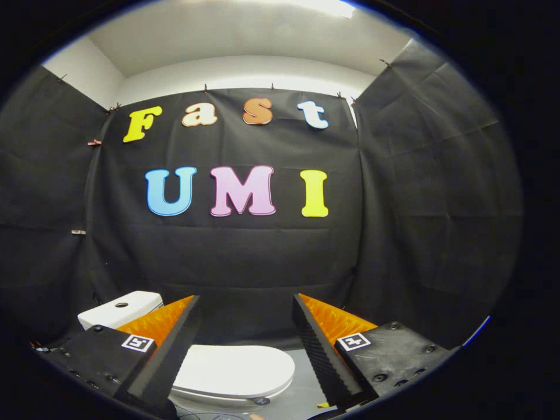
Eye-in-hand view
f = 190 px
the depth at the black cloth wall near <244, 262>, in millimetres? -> 957 millimetres
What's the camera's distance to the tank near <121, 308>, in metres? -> 0.354 metres
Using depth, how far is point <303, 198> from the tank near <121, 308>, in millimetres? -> 1052 millimetres
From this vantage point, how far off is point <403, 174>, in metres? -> 0.898 metres
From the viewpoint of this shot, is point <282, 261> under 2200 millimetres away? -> yes
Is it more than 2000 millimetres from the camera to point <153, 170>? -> no
